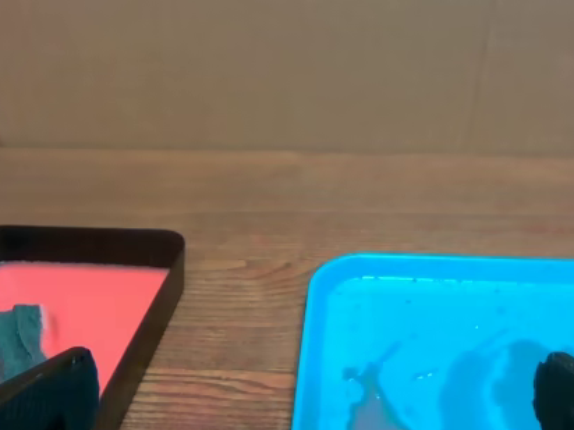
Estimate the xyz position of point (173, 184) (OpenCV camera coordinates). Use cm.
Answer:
(-13.2, -3.6, 54.4)

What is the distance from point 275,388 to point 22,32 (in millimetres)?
564

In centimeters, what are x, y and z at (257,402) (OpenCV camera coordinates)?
(-1.8, 11.6, 28.0)

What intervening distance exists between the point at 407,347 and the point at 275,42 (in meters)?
0.410

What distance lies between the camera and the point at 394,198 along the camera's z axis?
49.6cm

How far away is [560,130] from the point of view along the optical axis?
570 mm

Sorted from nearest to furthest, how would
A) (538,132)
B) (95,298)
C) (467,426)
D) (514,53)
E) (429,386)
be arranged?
(467,426), (429,386), (95,298), (514,53), (538,132)

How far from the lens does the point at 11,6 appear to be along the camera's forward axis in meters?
0.580

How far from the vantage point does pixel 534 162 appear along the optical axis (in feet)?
1.844

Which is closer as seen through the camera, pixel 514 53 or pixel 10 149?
pixel 514 53

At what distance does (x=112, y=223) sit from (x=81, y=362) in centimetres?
40.5

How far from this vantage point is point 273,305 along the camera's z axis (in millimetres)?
355

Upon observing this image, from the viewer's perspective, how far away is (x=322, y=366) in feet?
0.974

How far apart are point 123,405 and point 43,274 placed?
166 mm

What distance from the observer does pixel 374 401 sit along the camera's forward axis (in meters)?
0.272

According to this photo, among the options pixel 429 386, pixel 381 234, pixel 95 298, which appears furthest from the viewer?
pixel 381 234

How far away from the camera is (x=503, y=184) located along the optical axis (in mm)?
513

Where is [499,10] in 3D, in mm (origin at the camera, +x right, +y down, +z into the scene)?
(251, -242, 513)

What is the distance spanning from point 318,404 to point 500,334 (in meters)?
0.142

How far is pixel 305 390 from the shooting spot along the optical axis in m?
0.273

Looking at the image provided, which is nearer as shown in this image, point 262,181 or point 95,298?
point 95,298

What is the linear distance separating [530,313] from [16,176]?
0.592 metres

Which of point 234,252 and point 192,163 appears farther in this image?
point 192,163
